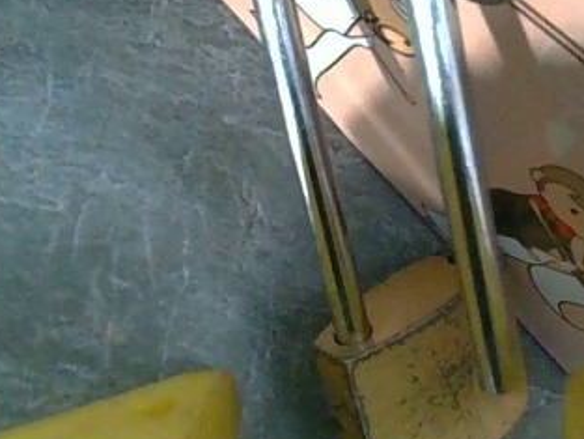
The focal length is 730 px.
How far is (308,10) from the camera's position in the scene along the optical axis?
3.61 inches

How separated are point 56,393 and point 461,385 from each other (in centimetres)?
5.0

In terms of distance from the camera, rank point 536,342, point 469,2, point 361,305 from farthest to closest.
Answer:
point 536,342, point 361,305, point 469,2

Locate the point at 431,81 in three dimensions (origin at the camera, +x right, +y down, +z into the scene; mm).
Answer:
(12, -12, 60)

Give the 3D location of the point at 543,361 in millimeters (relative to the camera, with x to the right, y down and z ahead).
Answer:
(41, 23, 118)

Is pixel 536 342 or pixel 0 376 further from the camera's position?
pixel 536 342

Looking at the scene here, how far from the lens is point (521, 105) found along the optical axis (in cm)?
7.4

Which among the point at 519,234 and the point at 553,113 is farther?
the point at 519,234

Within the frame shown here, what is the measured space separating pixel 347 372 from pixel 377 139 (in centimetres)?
3.4

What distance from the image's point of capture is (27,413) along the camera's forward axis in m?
0.096

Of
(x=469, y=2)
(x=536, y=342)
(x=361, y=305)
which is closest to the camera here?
(x=469, y=2)

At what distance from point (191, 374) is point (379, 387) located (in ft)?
0.075

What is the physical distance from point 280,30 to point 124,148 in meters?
0.036

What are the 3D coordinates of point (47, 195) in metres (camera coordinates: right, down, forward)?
(-0.031, -0.003, 0.099)

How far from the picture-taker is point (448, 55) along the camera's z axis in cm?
5.9

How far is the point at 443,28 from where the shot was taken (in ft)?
0.190

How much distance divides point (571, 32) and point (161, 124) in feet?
0.201

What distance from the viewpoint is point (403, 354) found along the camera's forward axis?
0.093 meters

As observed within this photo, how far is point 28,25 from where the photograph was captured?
0.101 metres

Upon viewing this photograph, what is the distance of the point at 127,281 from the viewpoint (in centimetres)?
10.1

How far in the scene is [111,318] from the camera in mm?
100

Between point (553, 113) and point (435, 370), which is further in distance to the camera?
point (435, 370)

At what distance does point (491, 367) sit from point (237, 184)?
0.153ft
